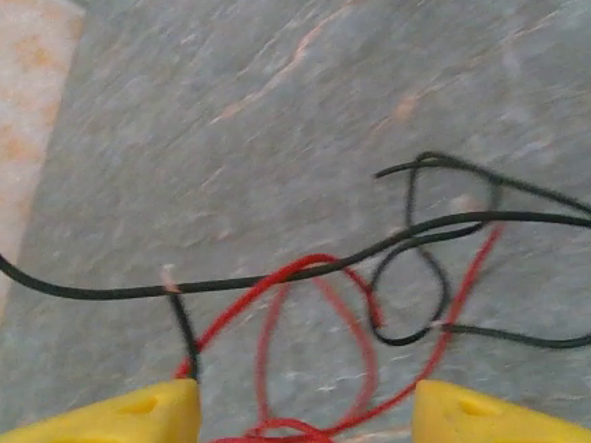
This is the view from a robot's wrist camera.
the point at (x=222, y=306) camera distance	36.3 centimetres
direct distance the point at (x=590, y=382)–the point at (x=494, y=38)	16.9 centimetres
sensor-to-point at (x=263, y=36) distance	41.5 centimetres
range to the point at (x=494, y=38)	26.9 centimetres
line length the point at (x=166, y=227) to the point at (x=498, y=21)	29.0 centimetres
spatial distance the point at (x=75, y=97) to the point at (x=263, y=36)	35.4 centimetres
